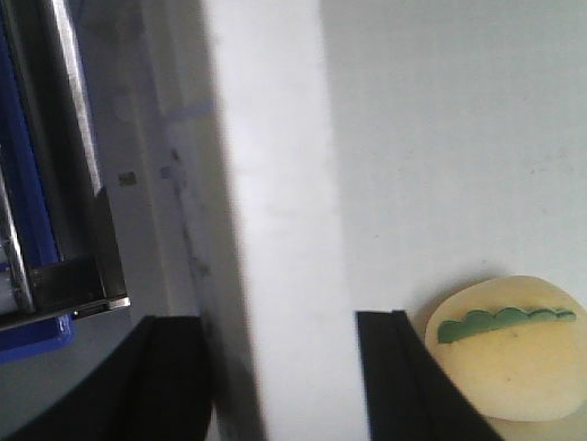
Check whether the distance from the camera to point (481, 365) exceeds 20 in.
No

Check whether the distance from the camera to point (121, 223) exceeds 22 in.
No

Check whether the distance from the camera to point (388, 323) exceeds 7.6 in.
No

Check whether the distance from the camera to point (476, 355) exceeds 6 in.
Yes

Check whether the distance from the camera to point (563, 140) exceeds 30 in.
No

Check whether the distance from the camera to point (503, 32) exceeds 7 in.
Yes

